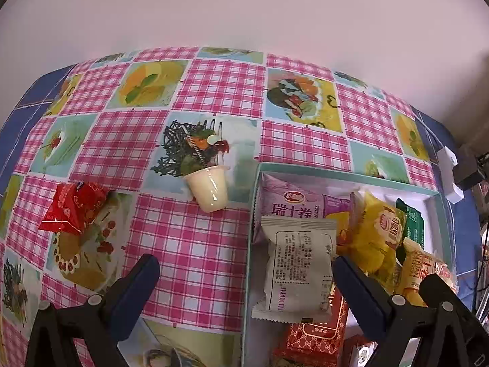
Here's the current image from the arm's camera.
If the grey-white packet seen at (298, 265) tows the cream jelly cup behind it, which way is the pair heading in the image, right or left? right
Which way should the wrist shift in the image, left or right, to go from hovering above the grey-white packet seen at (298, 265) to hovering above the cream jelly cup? left
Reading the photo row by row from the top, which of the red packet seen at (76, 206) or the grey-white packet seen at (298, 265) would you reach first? the red packet
